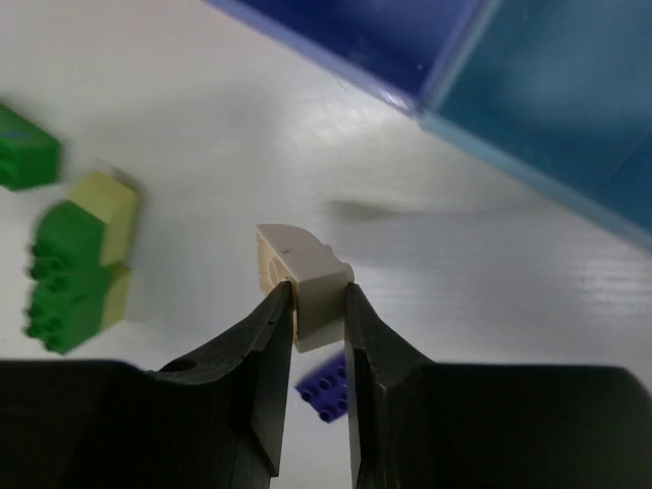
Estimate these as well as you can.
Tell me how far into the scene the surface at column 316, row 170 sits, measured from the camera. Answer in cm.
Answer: 20.1 cm
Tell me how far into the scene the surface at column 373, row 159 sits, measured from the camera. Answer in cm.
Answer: 19.0 cm
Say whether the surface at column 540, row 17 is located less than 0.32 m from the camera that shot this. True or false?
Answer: true
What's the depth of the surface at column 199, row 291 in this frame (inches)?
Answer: 10.1 in
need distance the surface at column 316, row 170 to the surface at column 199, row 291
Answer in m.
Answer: 0.117 m
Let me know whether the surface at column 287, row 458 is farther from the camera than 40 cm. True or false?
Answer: false
